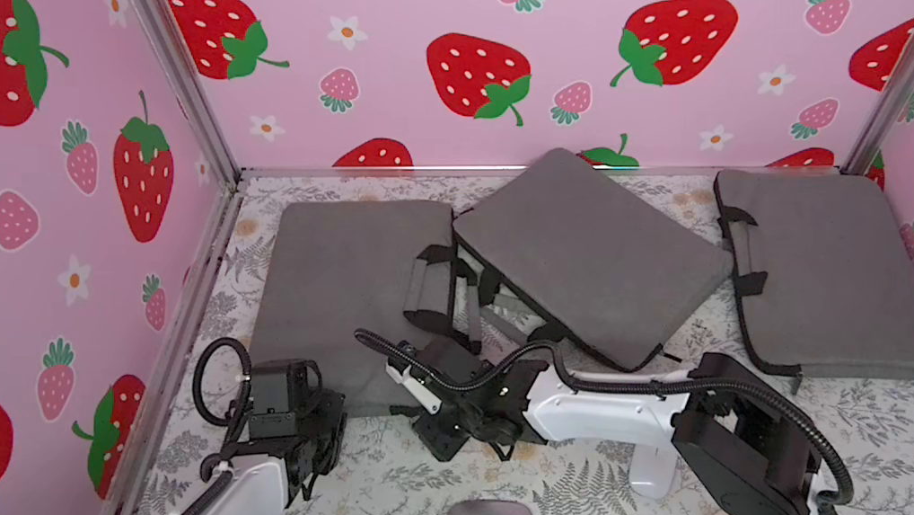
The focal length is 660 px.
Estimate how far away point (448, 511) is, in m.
0.848
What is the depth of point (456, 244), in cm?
109.8
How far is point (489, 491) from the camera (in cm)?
86.7
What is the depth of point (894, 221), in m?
1.133
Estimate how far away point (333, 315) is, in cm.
100.7
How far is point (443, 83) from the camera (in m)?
1.126
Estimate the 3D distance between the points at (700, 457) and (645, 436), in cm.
6.4
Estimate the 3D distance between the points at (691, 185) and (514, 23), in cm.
44.9
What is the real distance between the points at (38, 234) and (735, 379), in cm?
78.3
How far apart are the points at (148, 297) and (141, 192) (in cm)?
16.2
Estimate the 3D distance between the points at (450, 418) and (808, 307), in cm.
59.5
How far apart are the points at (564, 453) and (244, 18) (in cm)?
81.5
